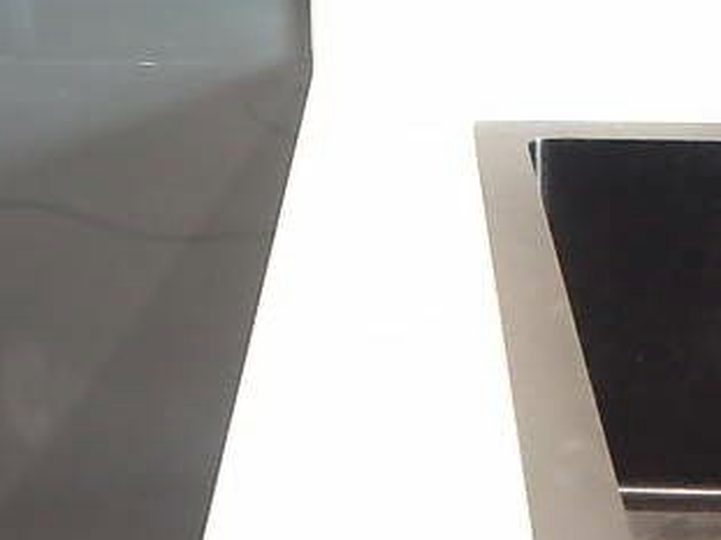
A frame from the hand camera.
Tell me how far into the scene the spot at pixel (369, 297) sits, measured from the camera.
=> I'd say 14.2 inches.
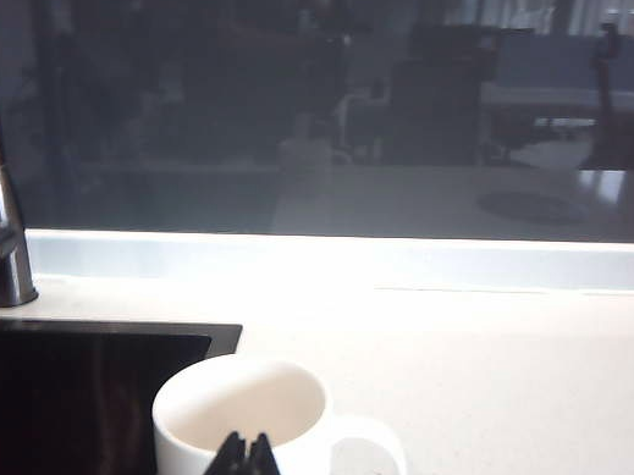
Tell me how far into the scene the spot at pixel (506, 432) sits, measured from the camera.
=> I'd say 15.6 inches.
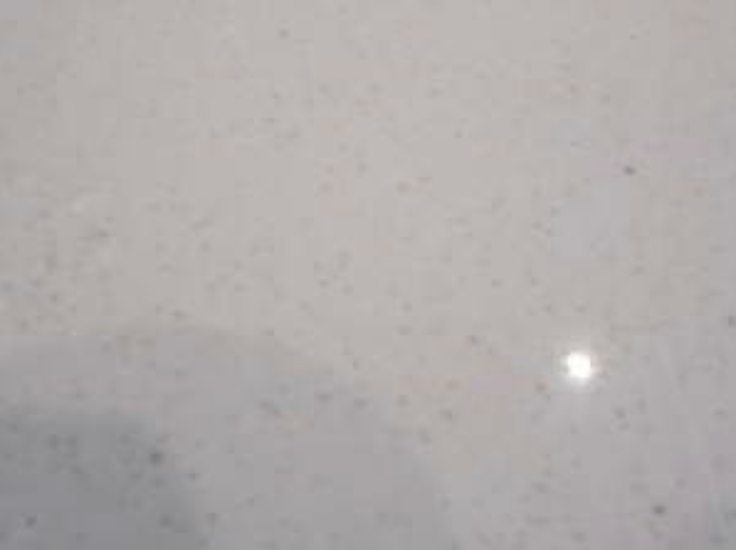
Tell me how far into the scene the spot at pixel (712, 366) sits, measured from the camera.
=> I'd say 7.7 inches.
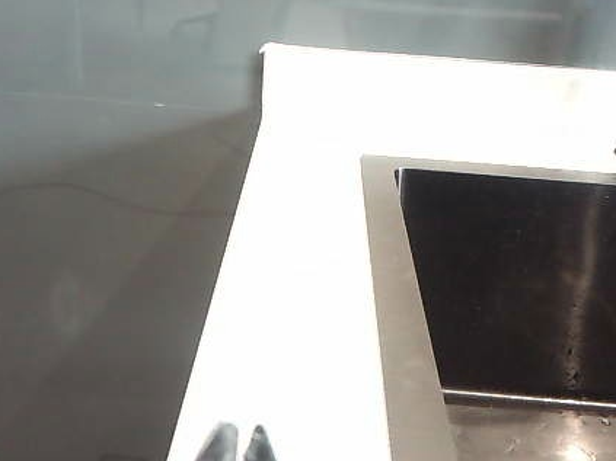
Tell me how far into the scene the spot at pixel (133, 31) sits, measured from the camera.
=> I'd say 23.0 inches.
